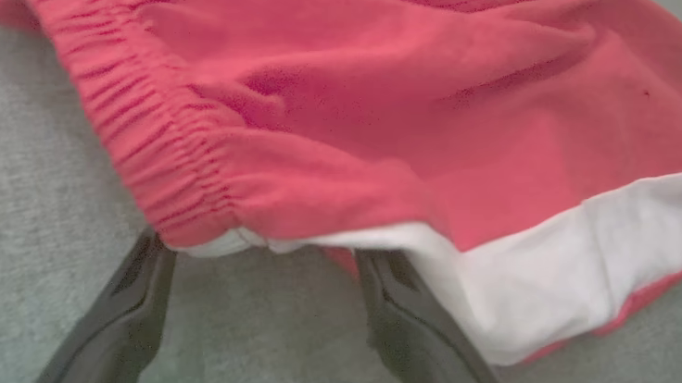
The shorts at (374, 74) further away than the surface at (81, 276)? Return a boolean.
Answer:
True
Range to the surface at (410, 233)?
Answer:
100 mm.
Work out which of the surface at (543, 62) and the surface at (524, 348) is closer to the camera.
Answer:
The surface at (524, 348).
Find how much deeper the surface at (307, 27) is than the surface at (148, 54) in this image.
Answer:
28 mm.
